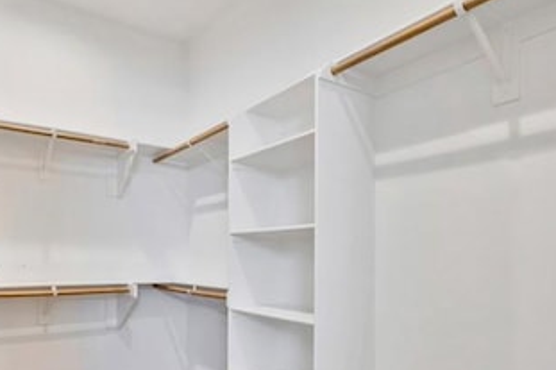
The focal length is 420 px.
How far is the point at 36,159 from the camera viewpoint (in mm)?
2620

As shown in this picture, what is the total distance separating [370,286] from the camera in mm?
1956

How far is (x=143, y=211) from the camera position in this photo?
3034 mm

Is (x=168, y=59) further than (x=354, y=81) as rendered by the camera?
Yes

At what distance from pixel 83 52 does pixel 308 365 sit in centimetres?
251

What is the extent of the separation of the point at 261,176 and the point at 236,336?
89 cm

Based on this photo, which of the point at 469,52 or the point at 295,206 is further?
the point at 295,206

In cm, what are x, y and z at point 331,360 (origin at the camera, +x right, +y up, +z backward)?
(21, -74, -173)

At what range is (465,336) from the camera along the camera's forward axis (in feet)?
5.47

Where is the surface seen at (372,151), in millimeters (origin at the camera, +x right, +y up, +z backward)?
(397, 126, -2076)

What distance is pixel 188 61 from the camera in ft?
11.3

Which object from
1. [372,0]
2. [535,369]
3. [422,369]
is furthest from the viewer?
[372,0]

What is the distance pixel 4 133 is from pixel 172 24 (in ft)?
4.70

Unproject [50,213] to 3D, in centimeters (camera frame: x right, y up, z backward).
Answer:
(-154, -19, -264)

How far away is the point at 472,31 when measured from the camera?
1642mm

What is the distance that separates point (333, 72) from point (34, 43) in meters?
2.04

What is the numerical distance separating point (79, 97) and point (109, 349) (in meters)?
1.78

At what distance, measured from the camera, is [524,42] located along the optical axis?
169cm

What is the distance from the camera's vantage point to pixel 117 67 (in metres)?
3.07

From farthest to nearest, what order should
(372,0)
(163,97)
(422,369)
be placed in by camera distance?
(163,97), (372,0), (422,369)

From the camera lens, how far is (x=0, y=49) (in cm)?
257

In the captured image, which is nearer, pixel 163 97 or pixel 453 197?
pixel 453 197

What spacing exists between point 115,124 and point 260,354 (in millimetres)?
1897
